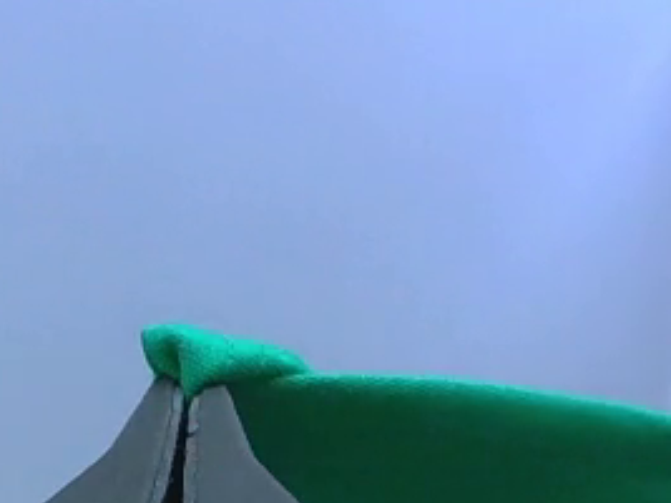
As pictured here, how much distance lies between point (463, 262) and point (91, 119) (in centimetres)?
35.2

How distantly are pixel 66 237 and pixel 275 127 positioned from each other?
0.569 ft

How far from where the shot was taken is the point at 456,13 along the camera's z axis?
792mm

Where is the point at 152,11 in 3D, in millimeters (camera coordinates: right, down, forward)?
(-118, -154, 627)

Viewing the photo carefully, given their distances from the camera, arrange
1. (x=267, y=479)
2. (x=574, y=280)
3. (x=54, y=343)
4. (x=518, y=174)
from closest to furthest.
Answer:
(x=267, y=479), (x=54, y=343), (x=518, y=174), (x=574, y=280)

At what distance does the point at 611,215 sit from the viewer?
947 millimetres

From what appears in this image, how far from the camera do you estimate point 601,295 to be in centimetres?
94.9

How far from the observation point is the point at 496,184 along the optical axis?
844mm

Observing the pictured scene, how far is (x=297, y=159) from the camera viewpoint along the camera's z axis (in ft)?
2.336

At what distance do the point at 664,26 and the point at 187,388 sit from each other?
0.916 m

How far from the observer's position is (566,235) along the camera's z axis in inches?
35.77

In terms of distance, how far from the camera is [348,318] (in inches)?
29.81

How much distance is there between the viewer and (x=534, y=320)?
0.894 metres

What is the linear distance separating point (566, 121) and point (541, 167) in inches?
1.91

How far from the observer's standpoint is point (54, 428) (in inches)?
24.21

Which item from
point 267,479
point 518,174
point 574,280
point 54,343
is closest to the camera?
point 267,479

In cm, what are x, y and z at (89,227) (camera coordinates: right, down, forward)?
(-15.7, -1.5, 61.6)

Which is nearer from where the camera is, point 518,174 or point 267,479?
point 267,479

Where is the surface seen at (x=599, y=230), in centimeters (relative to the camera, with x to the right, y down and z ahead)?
(24.1, -1.9, 93.6)

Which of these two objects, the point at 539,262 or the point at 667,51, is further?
the point at 667,51

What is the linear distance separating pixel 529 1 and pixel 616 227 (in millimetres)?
240

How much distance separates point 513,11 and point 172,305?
388 mm
